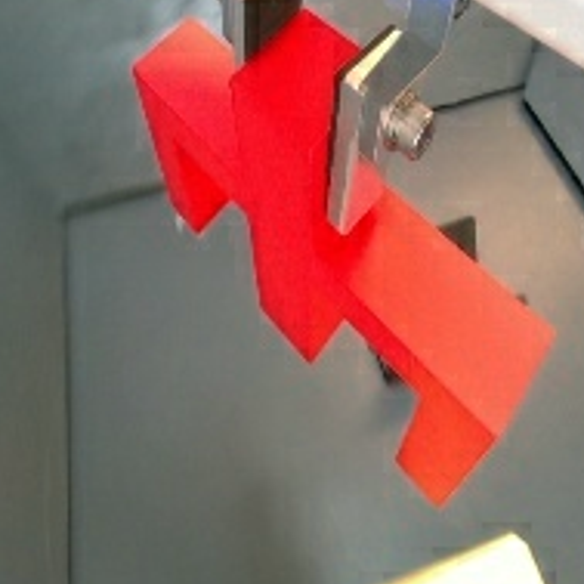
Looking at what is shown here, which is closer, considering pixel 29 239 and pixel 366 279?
pixel 366 279

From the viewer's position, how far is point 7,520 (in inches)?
13.32

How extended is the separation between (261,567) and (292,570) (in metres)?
0.023

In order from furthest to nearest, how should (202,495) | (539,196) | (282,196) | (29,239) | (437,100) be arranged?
(437,100) > (539,196) > (29,239) > (202,495) > (282,196)

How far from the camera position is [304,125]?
13.1 cm

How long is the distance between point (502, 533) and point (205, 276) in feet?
0.998

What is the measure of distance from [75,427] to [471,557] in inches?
12.46

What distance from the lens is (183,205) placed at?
23.7 centimetres

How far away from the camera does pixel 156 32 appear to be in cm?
49.9

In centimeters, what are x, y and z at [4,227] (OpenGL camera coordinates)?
(-26.7, 4.5, -43.5)

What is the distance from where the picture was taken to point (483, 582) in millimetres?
316

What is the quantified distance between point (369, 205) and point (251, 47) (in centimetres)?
5.0

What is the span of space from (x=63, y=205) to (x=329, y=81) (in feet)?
1.475

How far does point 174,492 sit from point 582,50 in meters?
0.381

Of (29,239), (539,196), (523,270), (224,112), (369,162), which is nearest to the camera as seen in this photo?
(369,162)

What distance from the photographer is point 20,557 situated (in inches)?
13.23

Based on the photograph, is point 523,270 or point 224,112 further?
point 523,270

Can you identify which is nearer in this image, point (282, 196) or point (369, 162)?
point (369, 162)

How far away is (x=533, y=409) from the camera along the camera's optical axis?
1.385 feet

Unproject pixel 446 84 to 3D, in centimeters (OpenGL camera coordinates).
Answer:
(18.3, 18.5, -56.9)

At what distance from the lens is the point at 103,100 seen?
498 millimetres

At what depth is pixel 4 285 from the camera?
0.411 metres

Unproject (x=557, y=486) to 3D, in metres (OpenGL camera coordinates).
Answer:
(0.210, -0.115, -0.395)
